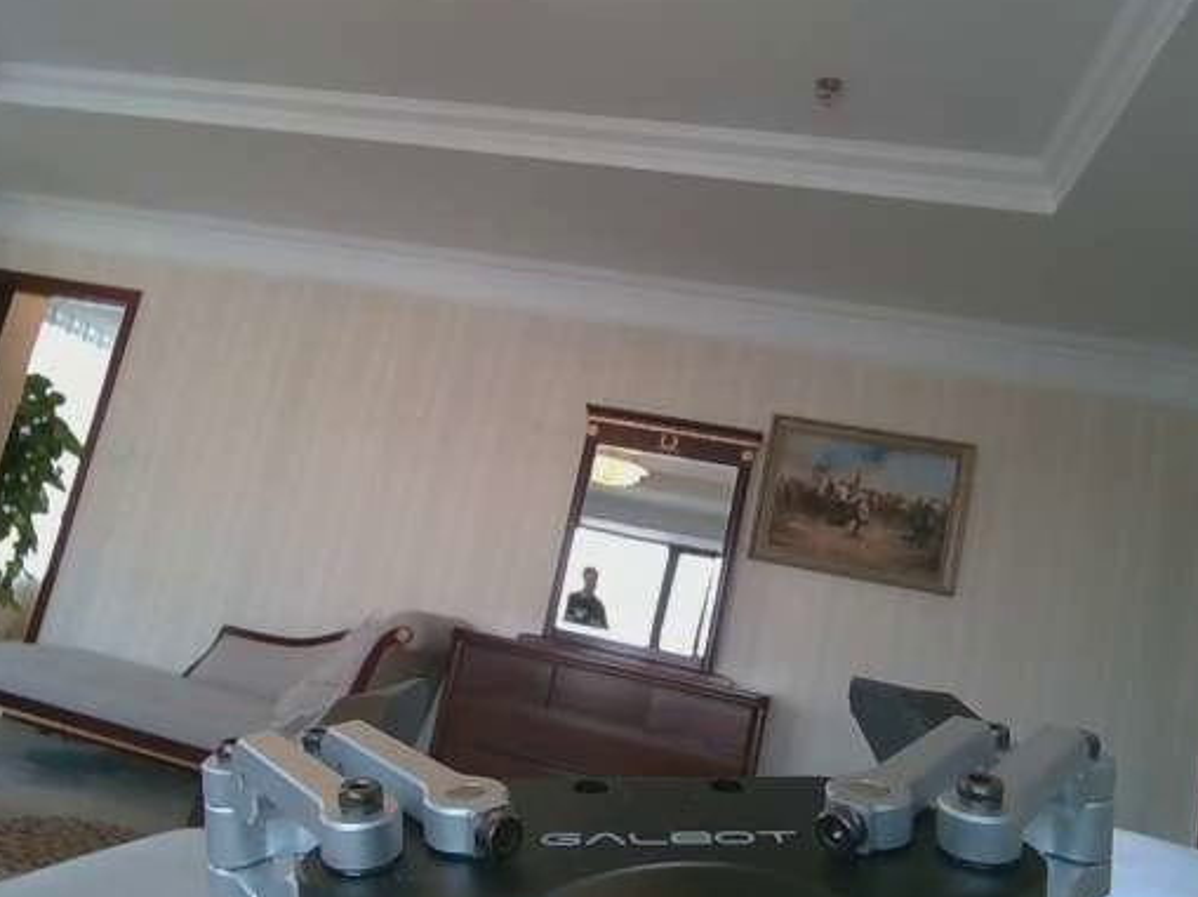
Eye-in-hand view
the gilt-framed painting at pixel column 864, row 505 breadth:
78.7 cm.
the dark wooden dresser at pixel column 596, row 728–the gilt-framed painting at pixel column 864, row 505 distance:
137.0 cm.
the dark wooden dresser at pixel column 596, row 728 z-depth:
320.4 cm.
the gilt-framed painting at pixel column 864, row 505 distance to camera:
363.3 cm.
